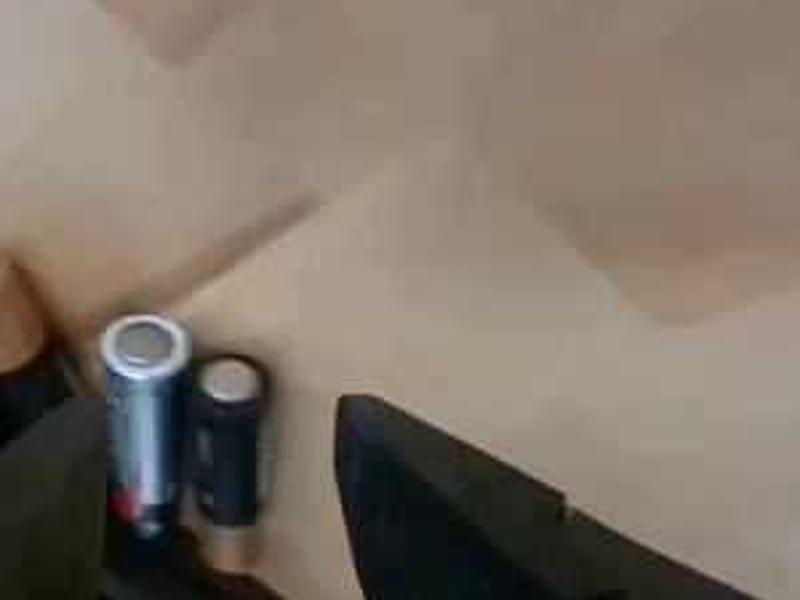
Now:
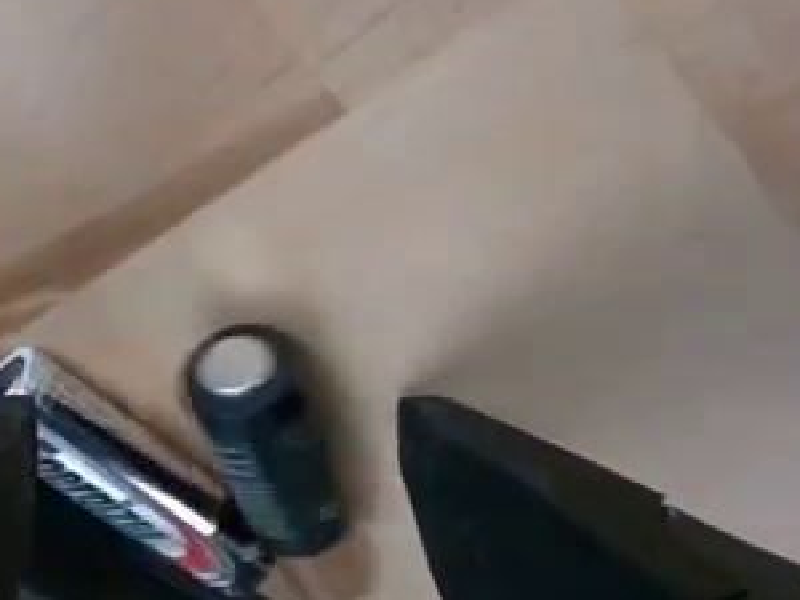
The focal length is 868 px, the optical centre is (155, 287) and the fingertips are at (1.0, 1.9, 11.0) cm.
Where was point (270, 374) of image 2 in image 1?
[254, 394]
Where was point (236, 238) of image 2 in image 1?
[247, 290]
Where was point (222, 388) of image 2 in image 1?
[218, 393]
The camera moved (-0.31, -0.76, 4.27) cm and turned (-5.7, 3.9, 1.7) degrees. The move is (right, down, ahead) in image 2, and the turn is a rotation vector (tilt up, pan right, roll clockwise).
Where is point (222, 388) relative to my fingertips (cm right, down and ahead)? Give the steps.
Same point in image 1: (218, 393)
Lens distortion: small
Corrected for the turn = (218, 393) rotated by (5.7, -3.9, -1.7) degrees = (160, 305)
Disparity in y = 305 − 388 = -83 px
Pixels from centre = 305 − 287 = 18 px
Depth = (focal length × move down − pixels from centre × move ahead) ÷ disparity = (868 × (-0.76) − 18 × 4.27) ÷ (-83) = (-659.68 − 76.86) ÷ (-83) = -736.54 ÷ (-83) = 8.9 cm
Right of the camera = (x − centre x) × depth ÷ focal length = (222 − 155) × 8.9 ÷ 868 = 0.7 cm
Down from the camera = (y − centre y) × depth ÷ focal length = (388 − 287) × 8.9 ÷ 868 = 1.0 cm
Offset = (right, down, depth) − fingertips = (0.7, 1.0, 8.9) − (1.0, 1.9, 11.0) = (-0.3, -0.9, -2.1) cm
Would the fingertips close on that exact spot? maybe
